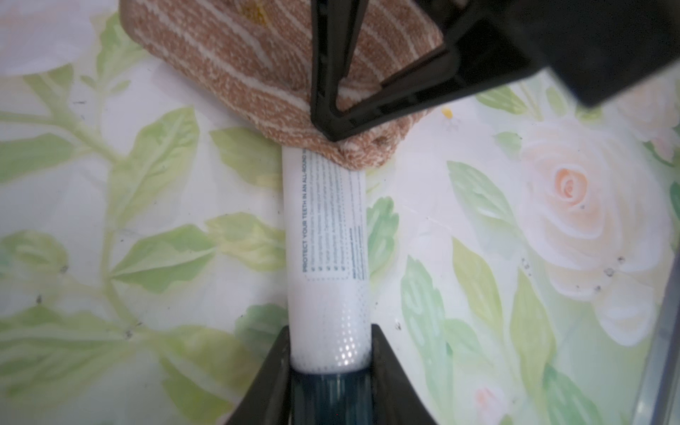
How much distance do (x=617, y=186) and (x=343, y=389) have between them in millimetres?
222

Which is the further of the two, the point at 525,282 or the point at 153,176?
the point at 525,282

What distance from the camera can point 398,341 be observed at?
10.4 centimetres

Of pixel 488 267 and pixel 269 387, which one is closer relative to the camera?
pixel 269 387

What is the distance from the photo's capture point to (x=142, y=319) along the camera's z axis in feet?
0.290

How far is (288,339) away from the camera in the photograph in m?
0.086

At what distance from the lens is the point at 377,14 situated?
115mm

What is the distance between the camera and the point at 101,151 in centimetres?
10.2

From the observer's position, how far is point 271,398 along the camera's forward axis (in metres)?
0.063

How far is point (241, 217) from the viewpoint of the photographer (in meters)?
0.105

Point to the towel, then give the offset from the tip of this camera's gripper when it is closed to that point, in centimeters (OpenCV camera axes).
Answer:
[238, 63], offset (-4.2, -11.0, 1.0)

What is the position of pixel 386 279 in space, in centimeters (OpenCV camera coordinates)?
(2.4, 3.2, 11.2)

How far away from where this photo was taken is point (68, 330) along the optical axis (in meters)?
0.084

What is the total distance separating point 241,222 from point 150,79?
0.081 meters

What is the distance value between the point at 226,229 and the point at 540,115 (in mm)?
218

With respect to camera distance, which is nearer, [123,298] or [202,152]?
[123,298]

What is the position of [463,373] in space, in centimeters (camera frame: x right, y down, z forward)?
(5.8, 7.0, 10.7)

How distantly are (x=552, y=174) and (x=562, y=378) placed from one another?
0.111 metres
